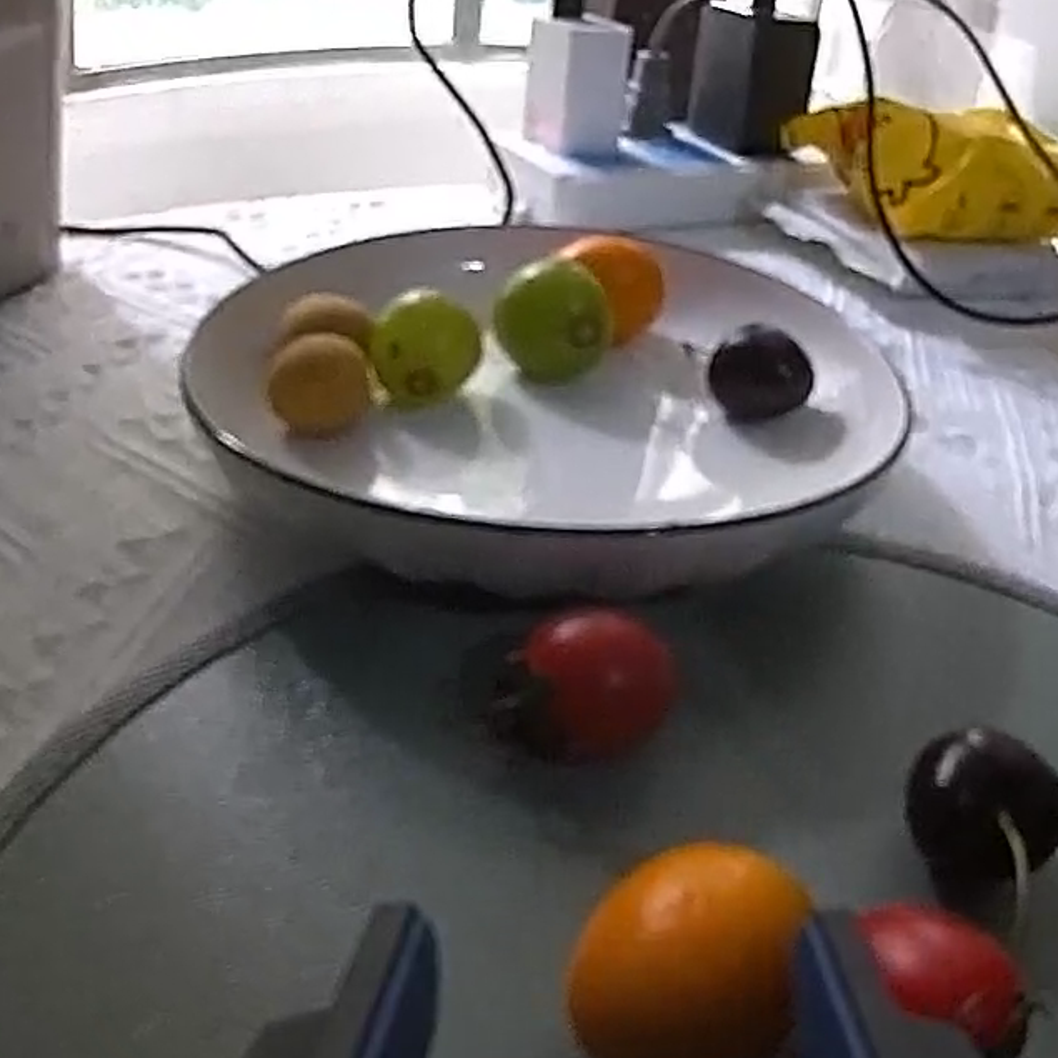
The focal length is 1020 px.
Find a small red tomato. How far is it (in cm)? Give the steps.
Pixel: (588, 685)
Edge pixels: (516, 650), (660, 722)
Size in pixels = √((660 − 516)² + (722 − 650)²) = 161 px
Physical size ≈ 2.7 cm
Distance = focal length × physical size ÷ size in pixels = 1020 × 2.7 ÷ 161 = 17.1 cm
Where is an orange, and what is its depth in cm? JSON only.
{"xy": [680, 978], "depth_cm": 12.3}
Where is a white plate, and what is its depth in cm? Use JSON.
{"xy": [615, 482], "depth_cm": 23.5}
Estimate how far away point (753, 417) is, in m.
0.260
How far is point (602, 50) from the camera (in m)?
0.351
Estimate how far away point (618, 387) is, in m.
0.268
